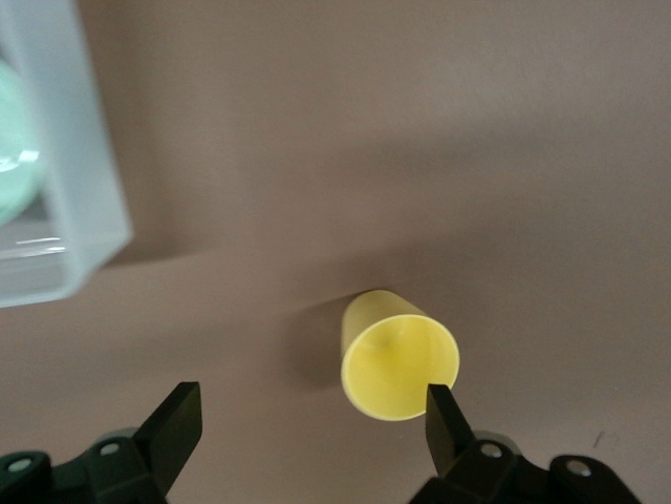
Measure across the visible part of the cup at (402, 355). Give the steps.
Actual size: about 7.5 cm
Endpoints: (342, 354), (459, 357)
Apparent size = sqrt((459 - 342)^2 + (357 - 354)^2) = 117 px
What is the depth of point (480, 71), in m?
0.303
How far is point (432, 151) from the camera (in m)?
0.313
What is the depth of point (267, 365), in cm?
33.7
